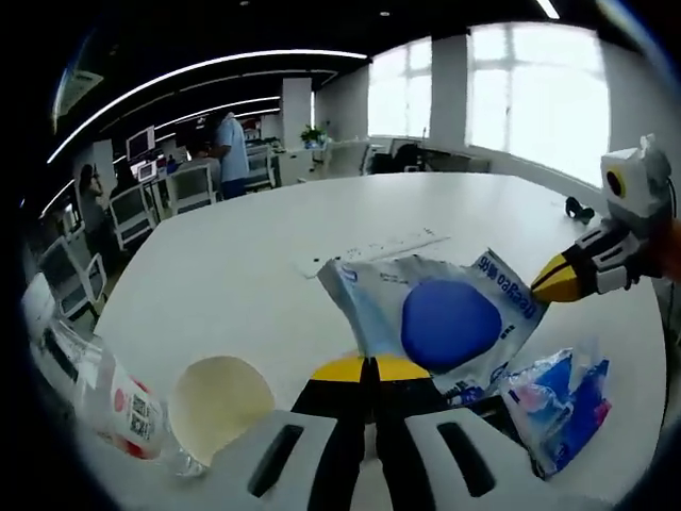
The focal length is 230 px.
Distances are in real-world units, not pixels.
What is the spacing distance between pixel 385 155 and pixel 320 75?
3903 millimetres

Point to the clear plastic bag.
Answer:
(436, 319)

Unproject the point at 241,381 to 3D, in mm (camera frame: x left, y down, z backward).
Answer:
(69, 67, -102)

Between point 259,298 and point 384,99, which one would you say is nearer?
point 259,298

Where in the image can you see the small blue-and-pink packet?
(559, 396)

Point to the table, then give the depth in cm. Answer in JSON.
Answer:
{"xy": [254, 244], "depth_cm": 39.8}

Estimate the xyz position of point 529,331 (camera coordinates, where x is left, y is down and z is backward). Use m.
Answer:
(-0.153, 0.063, -0.158)

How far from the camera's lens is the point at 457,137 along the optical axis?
233.0 centimetres

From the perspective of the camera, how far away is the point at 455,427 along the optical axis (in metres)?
0.05

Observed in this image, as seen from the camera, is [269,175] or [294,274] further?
[269,175]

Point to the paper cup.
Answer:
[217,402]

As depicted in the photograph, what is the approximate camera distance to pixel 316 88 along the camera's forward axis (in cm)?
489.9

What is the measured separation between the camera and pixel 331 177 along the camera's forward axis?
5.367ft

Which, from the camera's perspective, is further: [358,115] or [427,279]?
[358,115]

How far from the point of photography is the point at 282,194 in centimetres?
69.2

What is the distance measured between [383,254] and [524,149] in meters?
2.44

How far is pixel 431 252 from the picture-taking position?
36.8cm

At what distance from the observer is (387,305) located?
16.1 cm

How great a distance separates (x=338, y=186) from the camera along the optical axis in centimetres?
75.1

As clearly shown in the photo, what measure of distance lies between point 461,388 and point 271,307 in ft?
0.74

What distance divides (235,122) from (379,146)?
6.520ft
